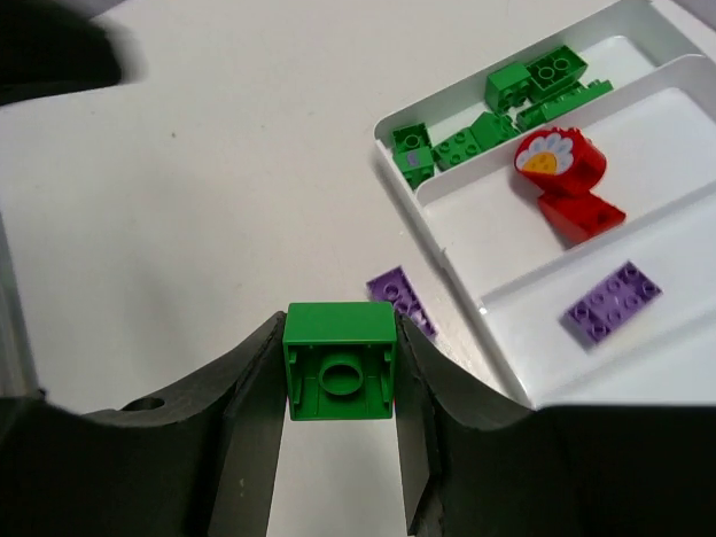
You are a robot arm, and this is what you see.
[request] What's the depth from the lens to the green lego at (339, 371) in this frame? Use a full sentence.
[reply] In this image, the depth of the green lego at (339, 371) is roughly 14 cm.
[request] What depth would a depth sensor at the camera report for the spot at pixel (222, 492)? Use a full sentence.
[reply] The camera is separated from the spot at pixel (222, 492) by 7 cm.
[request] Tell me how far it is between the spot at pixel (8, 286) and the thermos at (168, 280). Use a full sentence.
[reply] The camera can't see the thermos from here.
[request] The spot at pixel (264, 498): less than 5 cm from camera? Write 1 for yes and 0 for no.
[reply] 0
